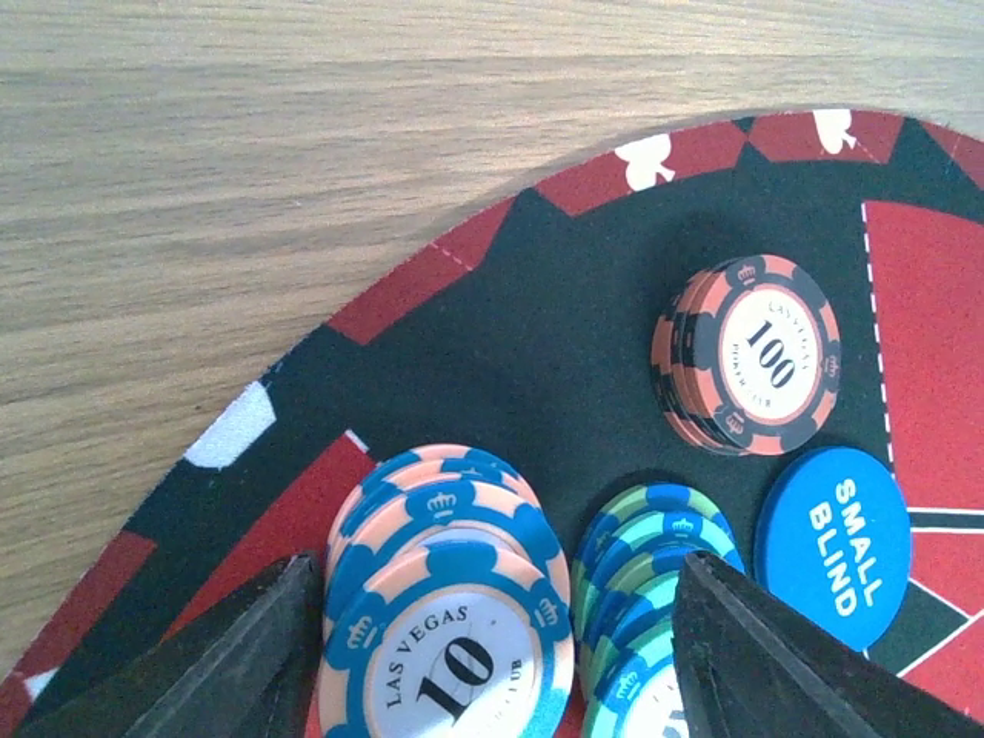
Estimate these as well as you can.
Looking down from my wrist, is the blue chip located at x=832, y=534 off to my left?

no

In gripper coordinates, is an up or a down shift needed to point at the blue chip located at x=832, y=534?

down

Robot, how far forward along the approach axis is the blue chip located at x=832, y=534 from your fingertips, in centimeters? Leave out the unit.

3.7

